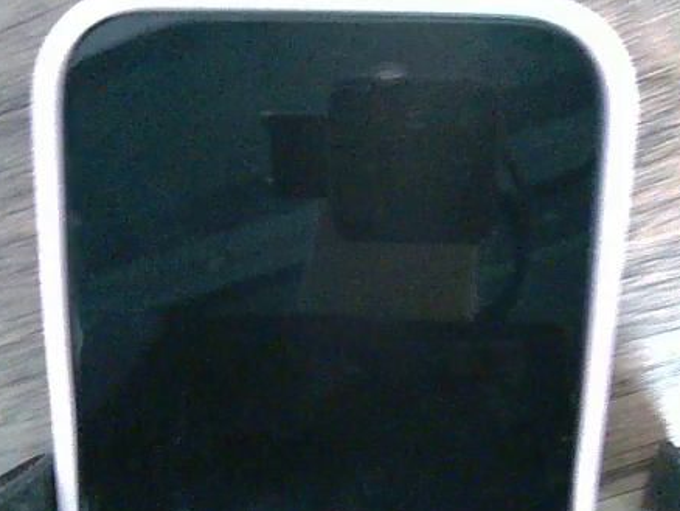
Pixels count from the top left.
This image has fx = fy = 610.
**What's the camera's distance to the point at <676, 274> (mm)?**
approx. 88 mm

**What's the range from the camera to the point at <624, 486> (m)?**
approx. 0.094 m

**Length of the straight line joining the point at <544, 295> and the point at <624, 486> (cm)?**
approx. 3.8 cm

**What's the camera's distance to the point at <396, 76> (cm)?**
approx. 7.7 cm

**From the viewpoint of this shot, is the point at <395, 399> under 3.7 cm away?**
nope

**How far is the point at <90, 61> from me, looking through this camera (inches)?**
approx. 3.1 in

